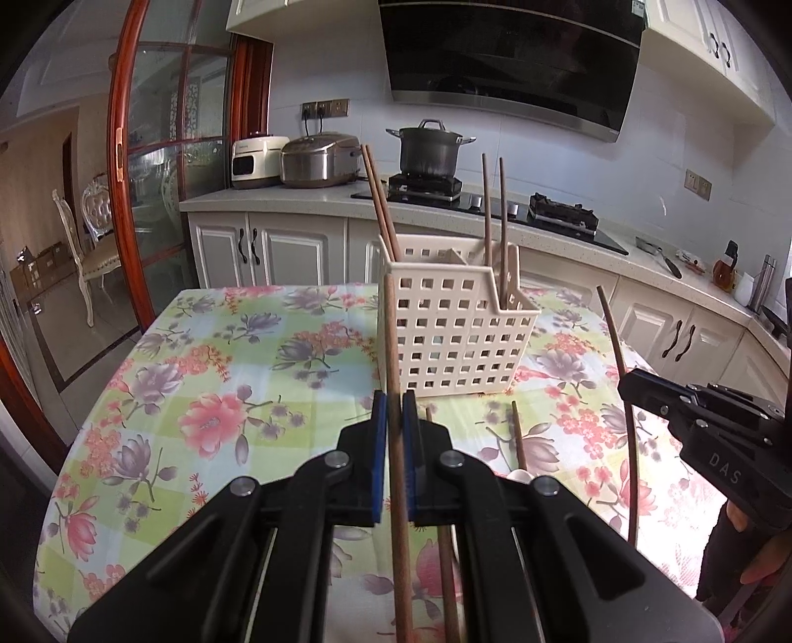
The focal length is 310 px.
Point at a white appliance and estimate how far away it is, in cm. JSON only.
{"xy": [254, 157], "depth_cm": 99.6}
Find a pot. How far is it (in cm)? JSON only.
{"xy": [430, 150], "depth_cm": 82.2}
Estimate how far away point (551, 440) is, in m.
0.265
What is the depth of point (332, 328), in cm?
41.3
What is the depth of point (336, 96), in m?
1.103
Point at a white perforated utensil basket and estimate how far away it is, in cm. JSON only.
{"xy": [458, 340], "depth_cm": 27.1}
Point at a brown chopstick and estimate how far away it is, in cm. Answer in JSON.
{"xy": [402, 588], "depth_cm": 7.9}
